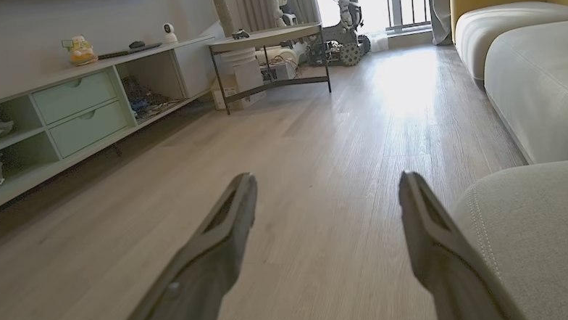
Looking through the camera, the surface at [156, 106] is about 7.3 feet away.
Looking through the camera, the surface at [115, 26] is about 7.5 feet away.
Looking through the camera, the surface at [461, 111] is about 5.2 feet away.
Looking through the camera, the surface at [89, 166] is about 6.8 feet away.
